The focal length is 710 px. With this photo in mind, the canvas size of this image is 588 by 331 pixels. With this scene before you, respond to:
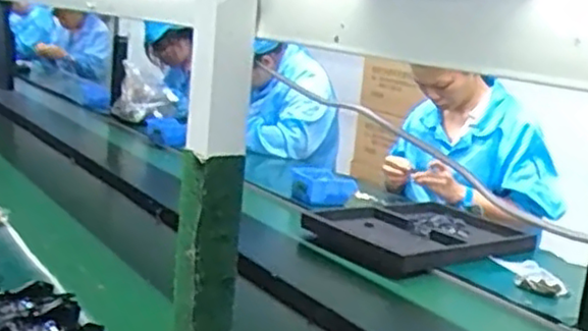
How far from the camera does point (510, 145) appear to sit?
170.4 centimetres

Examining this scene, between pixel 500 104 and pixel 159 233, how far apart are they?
879 millimetres

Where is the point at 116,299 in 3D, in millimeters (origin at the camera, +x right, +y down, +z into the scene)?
(-277, 211, 1123)

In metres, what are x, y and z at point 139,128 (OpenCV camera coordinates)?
(-0.564, -0.134, 2.622)

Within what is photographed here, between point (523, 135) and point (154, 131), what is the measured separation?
3.951 ft

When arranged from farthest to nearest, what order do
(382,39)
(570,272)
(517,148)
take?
1. (517,148)
2. (570,272)
3. (382,39)

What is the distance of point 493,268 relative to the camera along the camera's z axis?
1.362 metres

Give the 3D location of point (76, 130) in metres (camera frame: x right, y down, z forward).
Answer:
(-0.856, -0.137, 2.843)

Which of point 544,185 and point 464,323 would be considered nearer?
point 464,323

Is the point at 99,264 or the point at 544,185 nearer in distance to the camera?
the point at 99,264

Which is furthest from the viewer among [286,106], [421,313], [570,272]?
[286,106]

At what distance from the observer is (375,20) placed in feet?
1.542

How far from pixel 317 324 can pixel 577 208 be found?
1.029m

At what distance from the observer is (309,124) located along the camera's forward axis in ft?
7.343

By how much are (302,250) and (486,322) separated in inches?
16.83

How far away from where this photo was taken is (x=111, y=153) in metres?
2.521

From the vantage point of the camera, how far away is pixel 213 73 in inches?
23.12

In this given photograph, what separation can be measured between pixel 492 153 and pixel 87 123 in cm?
170.3

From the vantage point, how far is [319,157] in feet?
7.806

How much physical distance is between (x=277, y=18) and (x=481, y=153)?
47.20 inches

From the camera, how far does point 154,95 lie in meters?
2.575

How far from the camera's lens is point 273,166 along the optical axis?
2310mm

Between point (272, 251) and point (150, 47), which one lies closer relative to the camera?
point (272, 251)
